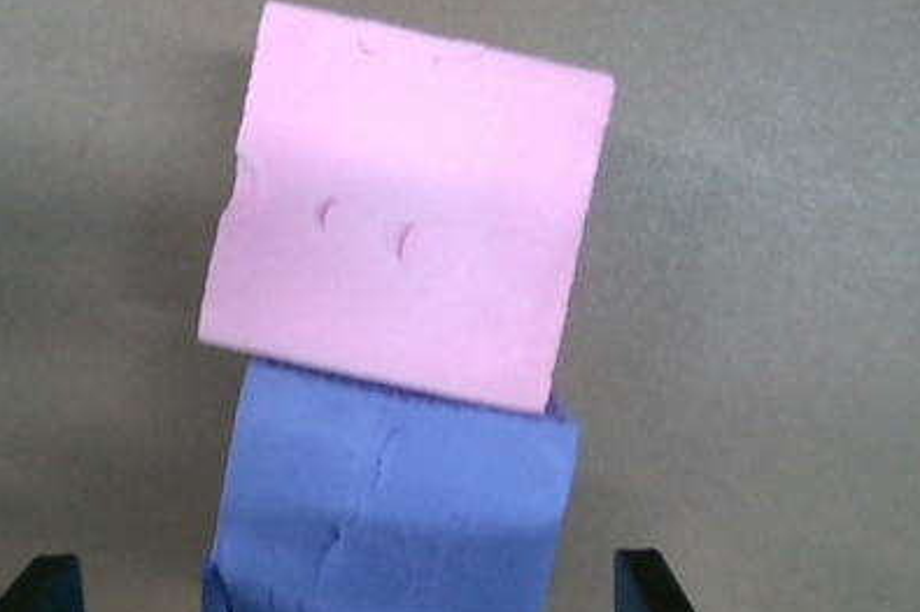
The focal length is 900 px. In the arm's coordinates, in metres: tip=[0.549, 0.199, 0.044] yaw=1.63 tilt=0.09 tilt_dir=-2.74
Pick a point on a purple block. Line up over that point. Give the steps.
Purple block: at (376, 554)
Where the gripper would land: (351, 564)
Gap right in the picture ~ 0.005 m
Gap up in the picture ~ 0.005 m
Picture right, in the arm's axes = (cos(yaw), sin(yaw)) = (cos(1.63), sin(1.63)) = (-0.059, 0.998)
Picture up, in the arm's axes = (-sin(yaw), cos(yaw)) = (-0.998, -0.059)
Move = gap right * picture right + gap up * picture up = 0.005 * (-0.059, 0.998) + 0.005 * (-0.998, -0.059) = (-0.005, 0.005) m
New position = tip + move = (0.549, 0.199) + (-0.005, 0.005) = (0.544, 0.204) m
Length of the move = sqrt((-0.005)**2 + 0.005**2) = 0.007 m
Lined up before the move (within 0.02 m)? 0.007 < 0.02, so yes
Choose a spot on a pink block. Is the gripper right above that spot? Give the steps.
Pink block: at (406, 203)
Where the gripper would land: (351, 564)
Gap right in the picture ~ 0.012 m
Gap up in the picture ~ 0.065 m
Picture right, in the arm's axes = (cos(yaw), sin(yaw)) = (cos(1.63), sin(1.63)) = (-0.059, 0.998)
Picture up, in the arm's axes = (-sin(yaw), cos(yaw)) = (-0.998, -0.059)
Move = gap right * picture right + gap up * picture up = 0.012 * (-0.059, 0.998) + 0.065 * (-0.998, -0.059) = (-0.066, 0.008) m
New position = tip + move = (0.549, 0.199) + (-0.066, 0.008) = (0.483, 0.207) m
Length of the move = sqrt((-0.066)**2 + 0.008**2) = 0.066 m
Lined up (within 0.02 m)? 0.066 >= 0.02, so no
